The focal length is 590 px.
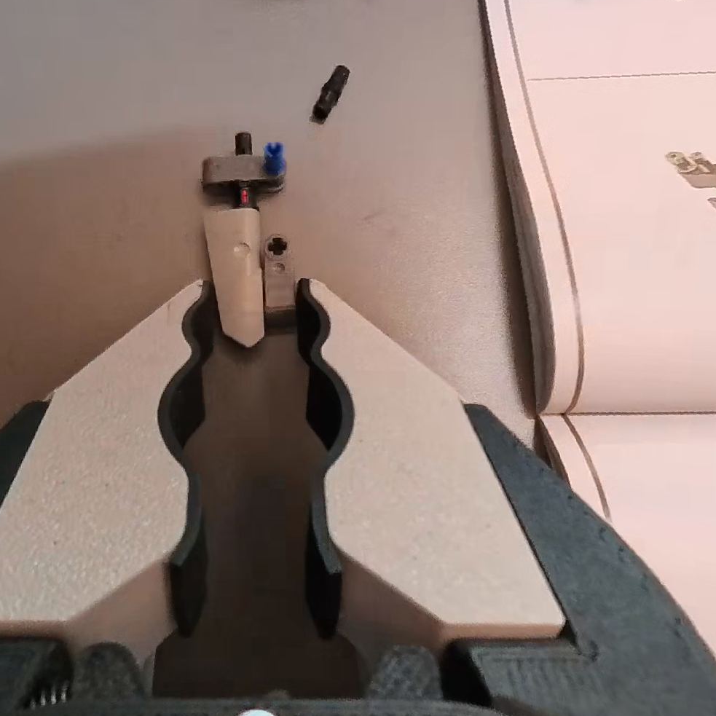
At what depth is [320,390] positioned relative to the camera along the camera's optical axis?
10.6 centimetres

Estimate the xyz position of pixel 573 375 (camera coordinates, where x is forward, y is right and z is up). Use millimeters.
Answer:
(143, 45, -3)

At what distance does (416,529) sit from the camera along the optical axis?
0.077 m

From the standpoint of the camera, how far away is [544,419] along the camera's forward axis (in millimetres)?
149

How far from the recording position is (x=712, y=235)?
0.499ft

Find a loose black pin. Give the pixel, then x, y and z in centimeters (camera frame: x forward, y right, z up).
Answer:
(329, 92), at (16.6, -1.0, 7.6)

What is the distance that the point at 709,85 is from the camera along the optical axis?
0.565ft

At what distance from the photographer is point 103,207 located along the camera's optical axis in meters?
0.156

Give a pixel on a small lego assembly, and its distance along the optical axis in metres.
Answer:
[238, 269], 0.150 metres

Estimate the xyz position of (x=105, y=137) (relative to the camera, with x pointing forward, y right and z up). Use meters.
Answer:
(0.162, -0.077, 0.066)

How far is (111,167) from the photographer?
0.523 ft

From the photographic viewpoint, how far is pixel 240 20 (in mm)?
175

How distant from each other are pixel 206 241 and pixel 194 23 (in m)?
0.077
